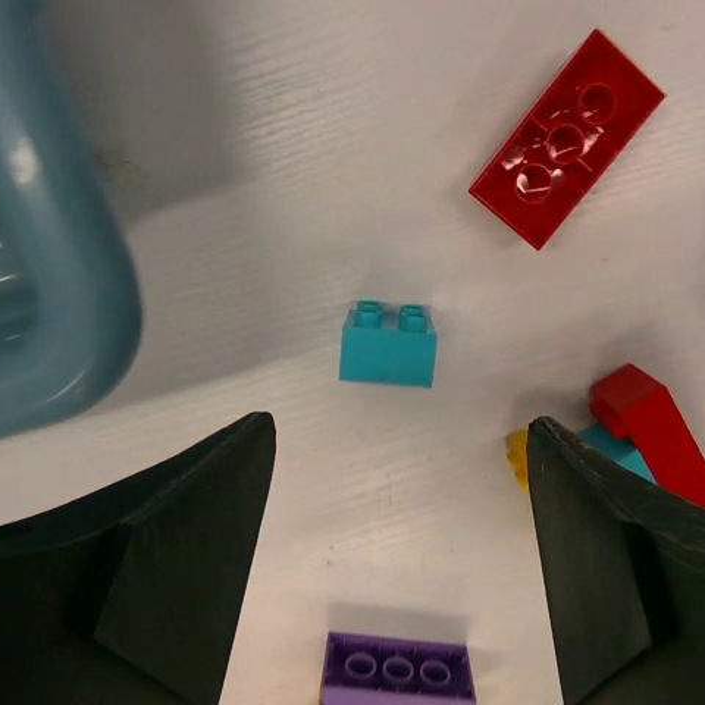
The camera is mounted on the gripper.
In 3D, how far are the fingertips from the small teal brick located at (x=389, y=345)?
(a) 46 millimeters
(b) 24 millimeters
Answer: a
From the wrist camera view, is the red brick located at (x=569, y=140) on the gripper's left side?
(a) No
(b) Yes
Answer: a
How far past the fingertips, in the pointing direction, is the red brick located at (x=569, y=140)?
(a) 91 millimeters
(b) 462 millimeters
(c) 157 millimeters
(d) 269 millimeters
Answer: a
Tell me the sideways distance I'd have to cover to line up with the purple brick located at (x=395, y=671). (in millimeters)
Answer: Left 3 millimeters.
